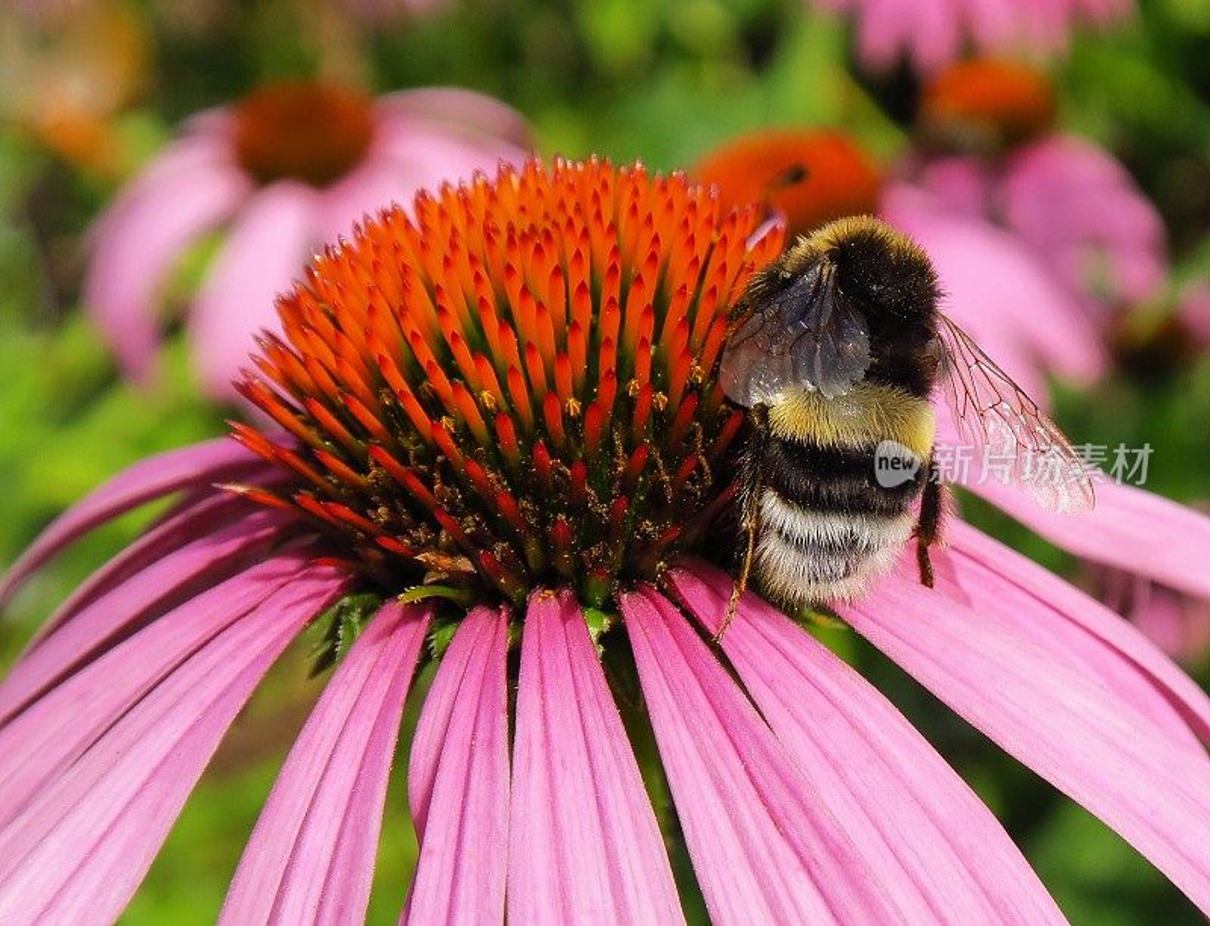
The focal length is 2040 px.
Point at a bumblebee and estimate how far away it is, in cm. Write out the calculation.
Location: (864, 416)
Edge pixels: (861, 217), (861, 592)
Apparent size = 592 - 217 = 375 px
Real size ~ 2.1 cm
Distance = focal length * real size / apparent size = 2040 * 2.1 / 375 = 11.4 cm
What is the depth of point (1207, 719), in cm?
11.7
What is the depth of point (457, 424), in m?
0.12
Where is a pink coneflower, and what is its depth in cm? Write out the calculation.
Location: (274, 201)
Edge pixels: (89, 307), (471, 93)
Apparent size = sqrt((471 - 89)**2 + (307 - 93)**2) = 438 px
Real size ~ 5.0 cm
Distance = focal length * real size / apparent size = 2040 * 5.0 / 438 = 23.3 cm
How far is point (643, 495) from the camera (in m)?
0.11
